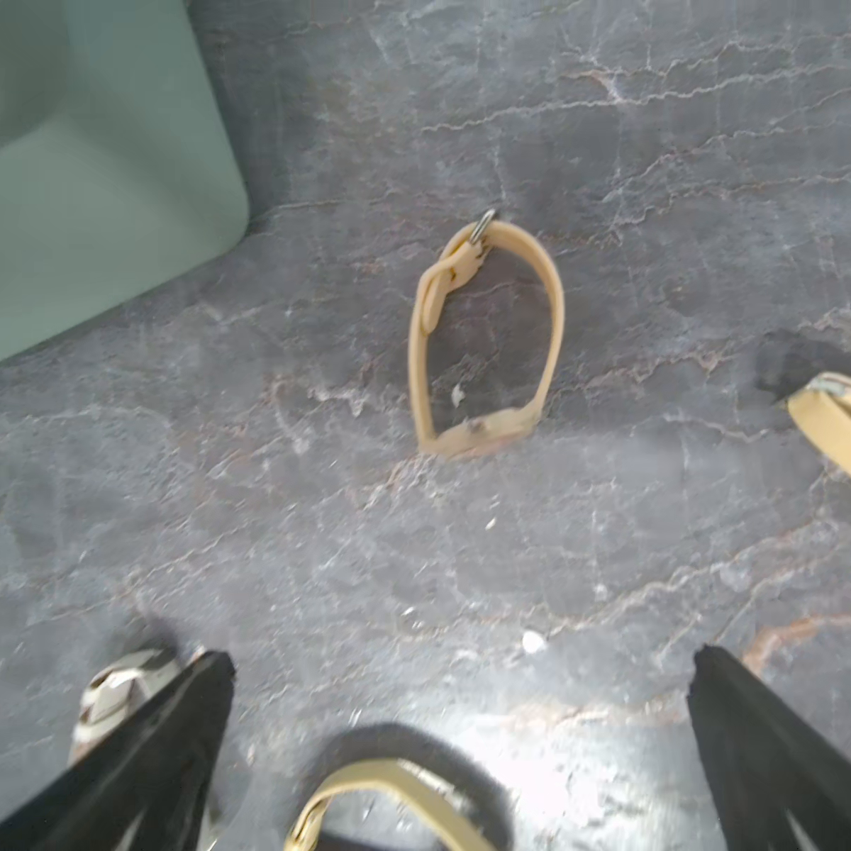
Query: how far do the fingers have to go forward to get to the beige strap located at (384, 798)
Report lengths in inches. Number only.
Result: 1.3
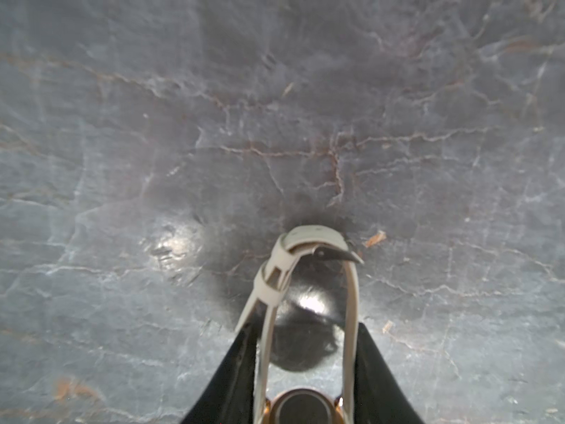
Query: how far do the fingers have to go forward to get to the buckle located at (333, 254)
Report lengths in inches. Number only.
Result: 0.3
